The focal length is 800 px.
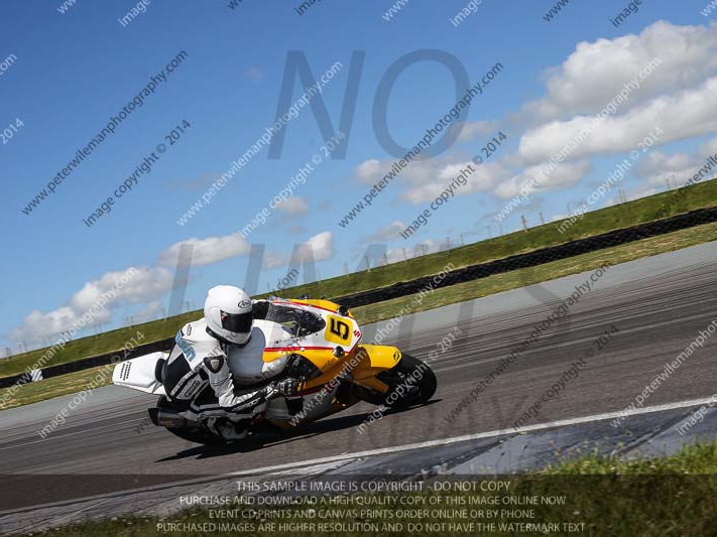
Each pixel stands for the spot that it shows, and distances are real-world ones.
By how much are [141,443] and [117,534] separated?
5.04 m

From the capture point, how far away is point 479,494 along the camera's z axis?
3939 millimetres

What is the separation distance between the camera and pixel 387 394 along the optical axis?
7617 mm

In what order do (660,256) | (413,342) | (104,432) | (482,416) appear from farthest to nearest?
(660,256)
(413,342)
(104,432)
(482,416)

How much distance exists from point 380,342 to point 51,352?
3342 centimetres

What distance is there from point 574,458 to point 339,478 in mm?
1608

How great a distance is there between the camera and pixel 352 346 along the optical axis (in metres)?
7.25

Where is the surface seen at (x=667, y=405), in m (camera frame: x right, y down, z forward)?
(2.10, 0.93, 5.42)

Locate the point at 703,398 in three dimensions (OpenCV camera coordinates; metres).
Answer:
(2.35, 0.89, 5.41)

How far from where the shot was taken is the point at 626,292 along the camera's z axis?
14592 mm

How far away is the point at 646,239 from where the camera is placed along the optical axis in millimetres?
24747

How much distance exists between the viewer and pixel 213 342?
23.7 ft

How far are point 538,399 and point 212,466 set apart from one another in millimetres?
2836

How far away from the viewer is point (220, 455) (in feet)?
24.3

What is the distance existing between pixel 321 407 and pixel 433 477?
3005 mm

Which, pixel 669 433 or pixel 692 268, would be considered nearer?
pixel 669 433

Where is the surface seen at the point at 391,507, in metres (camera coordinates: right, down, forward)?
(0.17, 1.20, 4.03)

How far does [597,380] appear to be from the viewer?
7021mm

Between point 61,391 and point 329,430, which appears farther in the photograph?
point 61,391

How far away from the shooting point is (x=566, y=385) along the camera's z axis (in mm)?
7139

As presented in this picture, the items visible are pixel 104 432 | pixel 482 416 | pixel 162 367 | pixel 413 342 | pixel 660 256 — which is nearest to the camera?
pixel 482 416

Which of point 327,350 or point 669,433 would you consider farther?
point 327,350

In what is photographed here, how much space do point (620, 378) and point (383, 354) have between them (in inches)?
84.3
